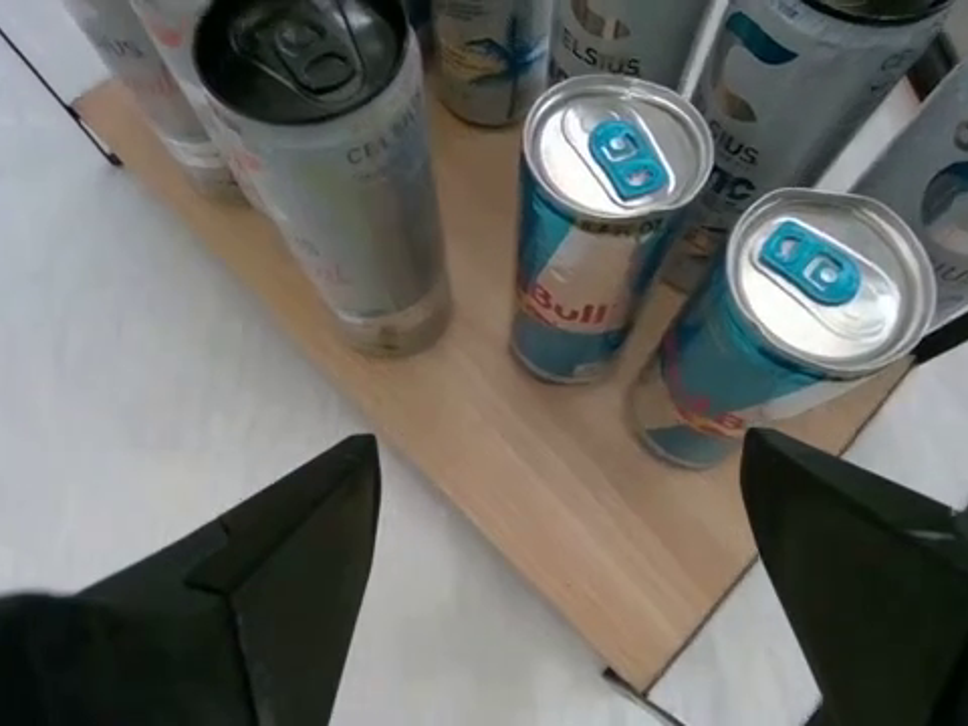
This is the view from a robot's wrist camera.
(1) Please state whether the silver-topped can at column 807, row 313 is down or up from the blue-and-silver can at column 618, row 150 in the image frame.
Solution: down
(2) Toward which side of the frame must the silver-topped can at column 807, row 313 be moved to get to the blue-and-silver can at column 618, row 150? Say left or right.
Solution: left
